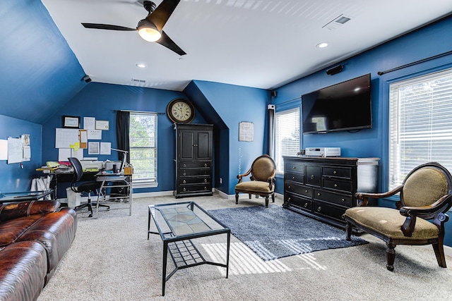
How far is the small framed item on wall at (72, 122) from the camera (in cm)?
453.5
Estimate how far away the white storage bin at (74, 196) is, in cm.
409.4
